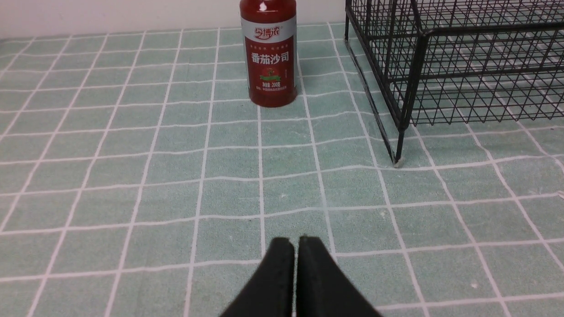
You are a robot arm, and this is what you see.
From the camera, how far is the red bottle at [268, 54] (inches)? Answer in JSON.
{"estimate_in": 14.7}
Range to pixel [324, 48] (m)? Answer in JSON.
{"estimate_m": 0.499}
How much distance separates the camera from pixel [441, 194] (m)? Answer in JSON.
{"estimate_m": 0.315}
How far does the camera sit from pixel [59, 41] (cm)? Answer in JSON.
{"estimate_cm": 53.1}
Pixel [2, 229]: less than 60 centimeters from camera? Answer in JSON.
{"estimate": true}
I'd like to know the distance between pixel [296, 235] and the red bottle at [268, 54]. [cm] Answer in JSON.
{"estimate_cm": 17.2}
